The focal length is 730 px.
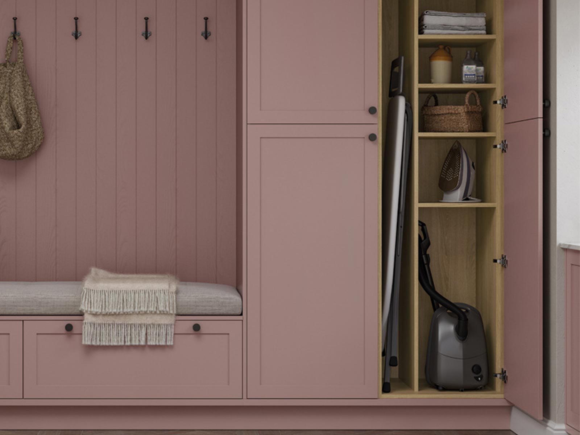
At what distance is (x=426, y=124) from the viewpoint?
11.5 ft

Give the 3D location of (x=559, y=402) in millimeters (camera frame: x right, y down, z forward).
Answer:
(1092, 751, 2963)

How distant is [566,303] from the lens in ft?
9.64

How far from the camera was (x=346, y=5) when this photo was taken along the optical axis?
10.8ft

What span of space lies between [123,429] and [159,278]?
27.8 inches

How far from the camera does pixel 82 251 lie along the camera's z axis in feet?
12.5

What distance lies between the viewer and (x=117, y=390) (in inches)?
129

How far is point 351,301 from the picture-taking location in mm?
3316

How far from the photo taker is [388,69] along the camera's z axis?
12.5ft

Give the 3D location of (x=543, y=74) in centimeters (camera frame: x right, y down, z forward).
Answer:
(107, -61, 309)

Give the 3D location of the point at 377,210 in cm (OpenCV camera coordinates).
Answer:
(40, -3, 332)

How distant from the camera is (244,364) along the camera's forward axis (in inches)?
130

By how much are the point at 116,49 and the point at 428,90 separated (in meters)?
1.62

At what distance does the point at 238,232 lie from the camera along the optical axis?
3.67m

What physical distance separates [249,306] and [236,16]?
154 cm

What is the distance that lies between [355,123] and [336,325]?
92 cm

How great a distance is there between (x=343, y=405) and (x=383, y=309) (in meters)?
0.47

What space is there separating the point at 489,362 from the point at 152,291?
5.28 feet
